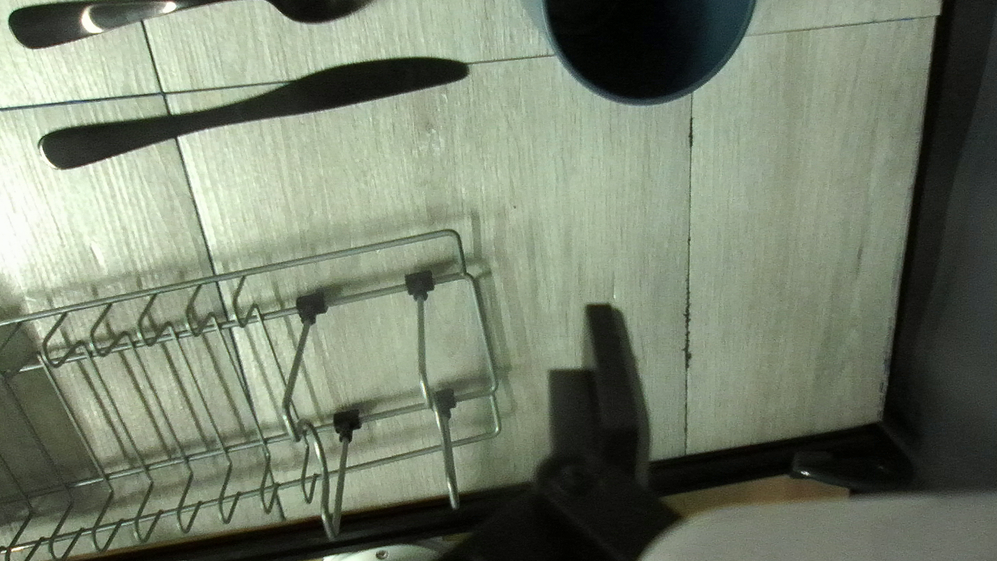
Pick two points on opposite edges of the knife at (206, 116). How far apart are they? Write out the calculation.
True size ≈ 23.4 cm
Edge pixels: (43, 153), (455, 60)
Size in the image = √((455 − 43)² + (153 − 60)²) = 422 px
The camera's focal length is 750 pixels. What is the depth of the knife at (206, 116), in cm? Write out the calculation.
Distance from the camera = focal length × true size / size in the image = 750 × 23.4 / 422 = 41.6 cm
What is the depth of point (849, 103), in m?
0.482
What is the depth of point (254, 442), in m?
0.515
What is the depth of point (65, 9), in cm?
38.4
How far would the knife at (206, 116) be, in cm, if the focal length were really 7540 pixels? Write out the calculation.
Distance from the camera = focal length × true size / size in the image = 7540 × 23.4 / 422 = 418.1 cm
